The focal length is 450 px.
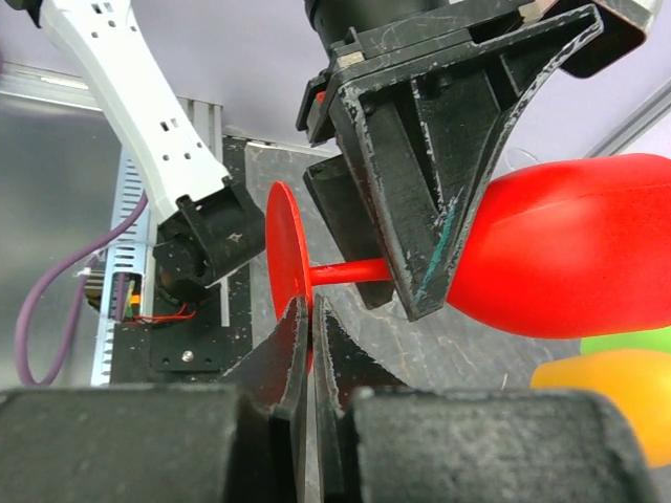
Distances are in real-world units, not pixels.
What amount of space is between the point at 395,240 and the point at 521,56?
80 millimetres

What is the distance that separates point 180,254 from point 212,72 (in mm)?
360

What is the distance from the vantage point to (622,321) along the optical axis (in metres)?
0.183

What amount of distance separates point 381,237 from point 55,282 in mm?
400

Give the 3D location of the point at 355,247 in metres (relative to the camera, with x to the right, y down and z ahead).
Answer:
(0.010, -0.002, 0.219)

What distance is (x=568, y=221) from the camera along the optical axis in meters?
0.170

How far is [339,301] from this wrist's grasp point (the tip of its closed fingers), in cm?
41.3

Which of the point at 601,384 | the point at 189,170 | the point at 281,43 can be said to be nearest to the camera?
the point at 601,384

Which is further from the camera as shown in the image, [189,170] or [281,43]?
[281,43]

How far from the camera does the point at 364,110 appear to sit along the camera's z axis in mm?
146

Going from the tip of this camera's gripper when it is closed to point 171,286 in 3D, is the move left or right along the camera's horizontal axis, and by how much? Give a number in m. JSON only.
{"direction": "left", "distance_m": 0.154}

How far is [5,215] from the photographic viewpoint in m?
0.448

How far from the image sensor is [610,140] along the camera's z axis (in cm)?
87.6

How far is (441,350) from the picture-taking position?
579 millimetres

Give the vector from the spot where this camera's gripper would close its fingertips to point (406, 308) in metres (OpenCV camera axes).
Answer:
(0.033, 0.003, 0.015)

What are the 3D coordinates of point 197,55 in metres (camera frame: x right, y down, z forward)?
(-0.186, -0.265, 0.601)

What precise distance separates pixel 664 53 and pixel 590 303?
0.775 m

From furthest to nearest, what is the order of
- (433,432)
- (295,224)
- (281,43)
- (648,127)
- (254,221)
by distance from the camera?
(648,127), (281,43), (254,221), (295,224), (433,432)

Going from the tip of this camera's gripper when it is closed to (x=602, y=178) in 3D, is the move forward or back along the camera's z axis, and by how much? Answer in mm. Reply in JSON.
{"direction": "forward", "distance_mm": 30}

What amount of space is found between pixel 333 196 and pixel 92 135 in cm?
46.0

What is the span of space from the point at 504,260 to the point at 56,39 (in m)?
0.388

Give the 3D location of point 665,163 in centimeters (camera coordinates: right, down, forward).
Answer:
(13.2, -3.5, 18.7)

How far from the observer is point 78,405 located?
32 millimetres

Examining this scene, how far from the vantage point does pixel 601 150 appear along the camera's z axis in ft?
2.922

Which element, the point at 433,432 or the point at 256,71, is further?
the point at 256,71

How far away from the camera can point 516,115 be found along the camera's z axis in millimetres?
161

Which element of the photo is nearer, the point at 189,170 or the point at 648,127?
the point at 189,170
